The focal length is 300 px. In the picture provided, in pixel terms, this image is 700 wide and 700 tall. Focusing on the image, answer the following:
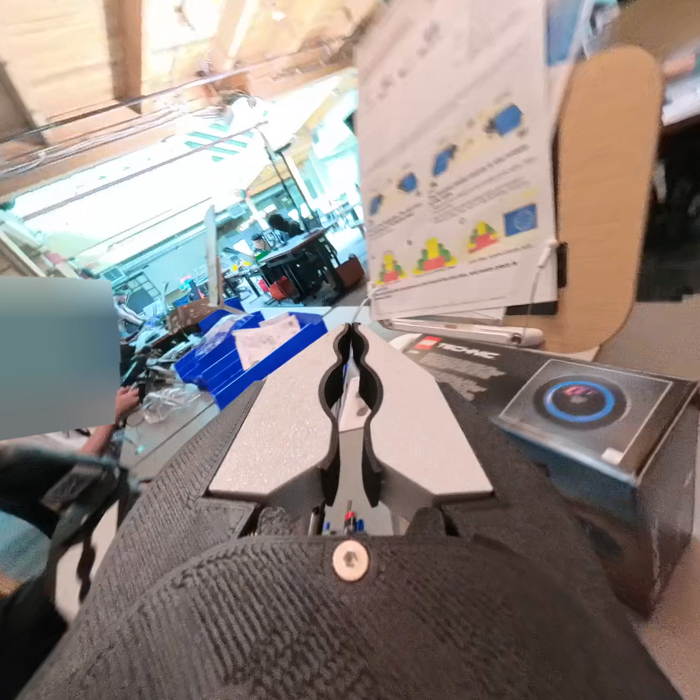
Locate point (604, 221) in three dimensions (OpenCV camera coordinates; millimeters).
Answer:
(204, -104, 241)

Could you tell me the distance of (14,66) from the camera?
8.722 feet

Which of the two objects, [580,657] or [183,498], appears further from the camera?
[183,498]

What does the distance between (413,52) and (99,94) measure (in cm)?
561.1

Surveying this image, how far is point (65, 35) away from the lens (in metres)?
2.940

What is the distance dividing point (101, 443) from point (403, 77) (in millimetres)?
1371

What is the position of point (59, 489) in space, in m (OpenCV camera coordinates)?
(-0.279, 0.134, 0.287)

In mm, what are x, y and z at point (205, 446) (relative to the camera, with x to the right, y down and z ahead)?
(-35, 24, 73)

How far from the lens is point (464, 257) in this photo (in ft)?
1.141

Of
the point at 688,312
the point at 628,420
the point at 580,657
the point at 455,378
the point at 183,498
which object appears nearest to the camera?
the point at 580,657

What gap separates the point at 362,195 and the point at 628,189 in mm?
346

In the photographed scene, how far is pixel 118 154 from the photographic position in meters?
4.267

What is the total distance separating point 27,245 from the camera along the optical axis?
171.55 inches

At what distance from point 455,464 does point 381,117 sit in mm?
514

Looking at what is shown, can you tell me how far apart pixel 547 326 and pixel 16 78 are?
473.7cm

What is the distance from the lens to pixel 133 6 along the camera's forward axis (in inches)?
114.19

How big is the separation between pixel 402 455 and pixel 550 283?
0.282 m

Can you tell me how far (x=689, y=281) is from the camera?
1334 millimetres

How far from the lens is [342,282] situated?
12.508ft

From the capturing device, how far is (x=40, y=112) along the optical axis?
10.702 feet

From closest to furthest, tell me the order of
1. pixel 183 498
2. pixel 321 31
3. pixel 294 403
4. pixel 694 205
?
pixel 183 498 → pixel 294 403 → pixel 694 205 → pixel 321 31

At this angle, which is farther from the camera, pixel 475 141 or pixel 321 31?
pixel 321 31

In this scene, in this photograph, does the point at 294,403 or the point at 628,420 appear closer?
the point at 294,403
